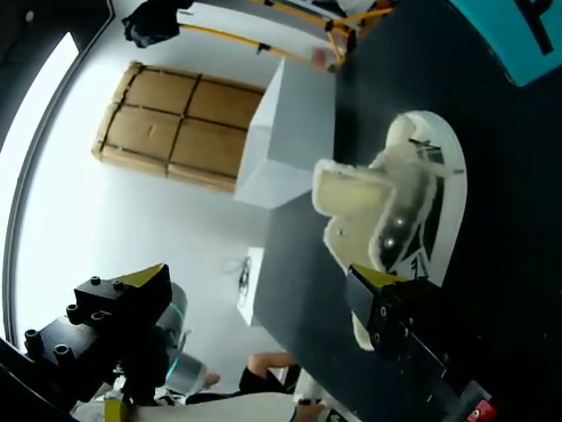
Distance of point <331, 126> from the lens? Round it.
50 centimeters
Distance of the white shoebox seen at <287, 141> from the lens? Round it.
45 centimeters
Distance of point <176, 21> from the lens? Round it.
100 centimeters
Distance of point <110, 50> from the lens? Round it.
140 centimeters
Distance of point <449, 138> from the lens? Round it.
19 centimeters
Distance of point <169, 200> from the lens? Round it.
147 centimeters
